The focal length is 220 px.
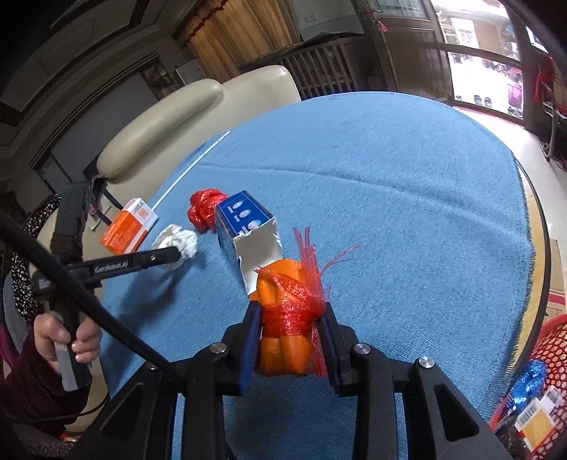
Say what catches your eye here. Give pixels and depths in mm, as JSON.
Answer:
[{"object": "blue box", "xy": [247, 230], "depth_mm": 171}]

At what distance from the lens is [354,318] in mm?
150

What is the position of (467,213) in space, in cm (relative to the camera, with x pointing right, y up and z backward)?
(17.5, 3.5, -15.6)

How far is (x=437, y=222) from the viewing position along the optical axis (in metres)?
0.17

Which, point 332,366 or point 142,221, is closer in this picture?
point 332,366

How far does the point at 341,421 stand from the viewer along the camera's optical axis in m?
0.11

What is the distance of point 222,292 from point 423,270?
0.630 feet

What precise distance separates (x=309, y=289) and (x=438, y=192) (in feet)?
0.61

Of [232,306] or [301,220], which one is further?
[301,220]

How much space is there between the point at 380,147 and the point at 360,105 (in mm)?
235

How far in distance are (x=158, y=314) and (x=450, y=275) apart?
0.32m

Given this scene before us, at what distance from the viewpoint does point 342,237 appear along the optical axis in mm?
202

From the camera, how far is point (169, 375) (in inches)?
2.35

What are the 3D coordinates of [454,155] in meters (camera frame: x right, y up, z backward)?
(0.225, 0.127, -0.207)

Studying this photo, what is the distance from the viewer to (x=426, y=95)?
1.29 meters

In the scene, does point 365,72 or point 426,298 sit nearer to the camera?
point 426,298

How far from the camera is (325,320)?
3.97 inches

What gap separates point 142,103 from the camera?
2806 millimetres
